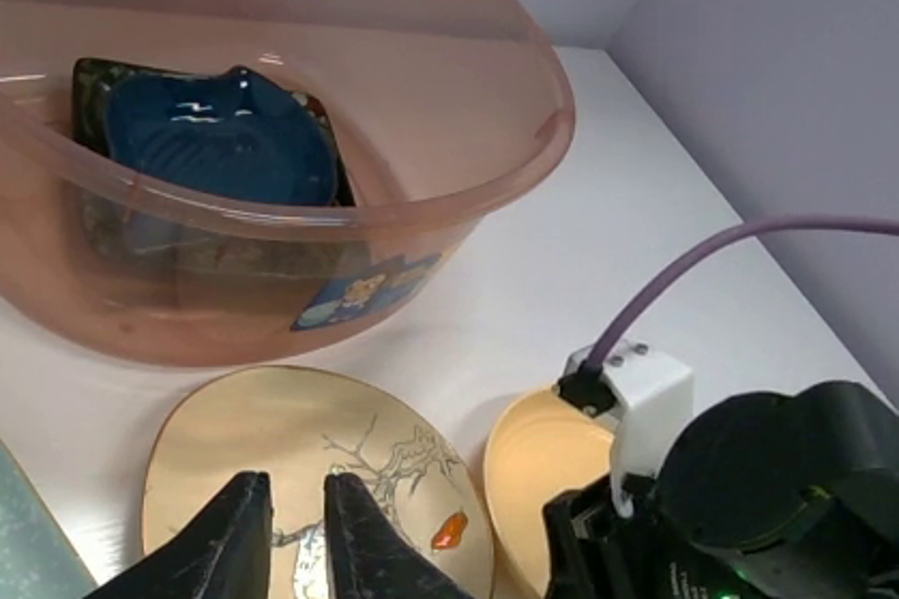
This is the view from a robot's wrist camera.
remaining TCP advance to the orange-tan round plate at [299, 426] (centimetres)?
21.5
